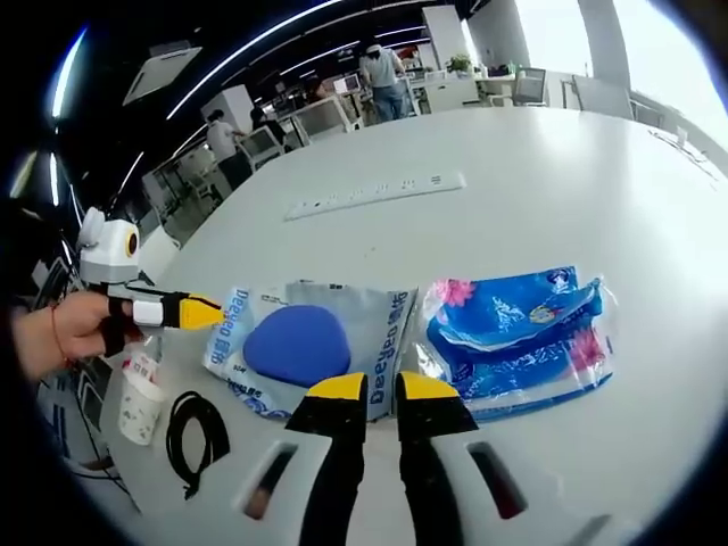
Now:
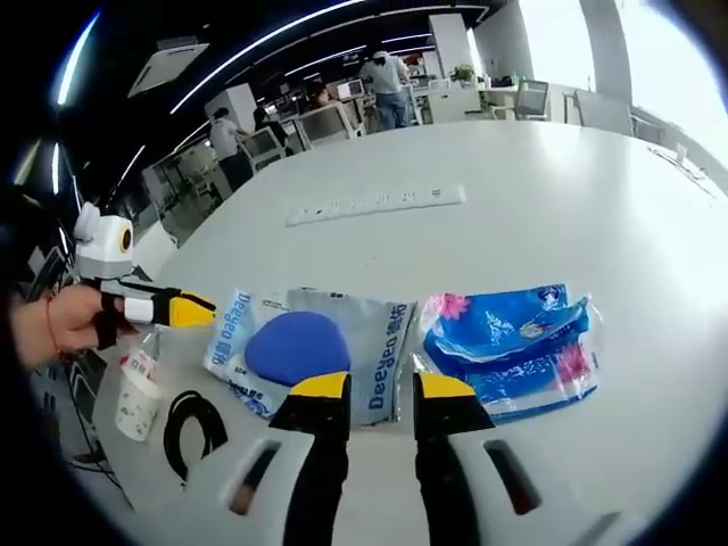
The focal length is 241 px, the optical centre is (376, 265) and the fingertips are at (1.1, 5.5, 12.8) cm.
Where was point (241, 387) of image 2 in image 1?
[240, 385]
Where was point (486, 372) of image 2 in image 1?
[495, 362]
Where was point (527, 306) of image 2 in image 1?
[536, 290]
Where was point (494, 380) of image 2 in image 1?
[504, 370]
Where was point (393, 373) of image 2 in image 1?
[392, 364]
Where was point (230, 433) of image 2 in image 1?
[231, 433]
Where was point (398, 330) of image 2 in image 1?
[399, 319]
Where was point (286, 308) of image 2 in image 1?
[284, 302]
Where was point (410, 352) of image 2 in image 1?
[412, 341]
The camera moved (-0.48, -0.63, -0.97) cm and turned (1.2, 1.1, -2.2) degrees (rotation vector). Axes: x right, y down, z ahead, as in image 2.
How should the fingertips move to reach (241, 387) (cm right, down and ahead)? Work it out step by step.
Same point in image 1: (240, 385)
Lens distortion: too large to triangulate
Estimated depth ≈ 17.6 cm
Right of the camera ≈ -12.5 cm
Down from the camera ≈ 11.3 cm
From the fingertips = (right, down, depth) - fingertips = (-12.5, 11.3, 17.6) - (1.1, 5.5, 12.8) = (-13.6, 5.8, 4.8) cm
Between the fingers? no
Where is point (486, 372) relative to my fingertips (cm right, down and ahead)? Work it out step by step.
Same point in image 1: (495, 362)
Lens distortion: too large to triangulate
Estimated depth ≈ 14.0 cm
Right of the camera ≈ 7.5 cm
Down from the camera ≈ 7.3 cm
From the fingertips = (right, down, depth) - fingertips = (7.5, 7.3, 14.0) - (1.1, 5.5, 12.8) = (6.4, 1.8, 1.2) cm
Between the fingers? no
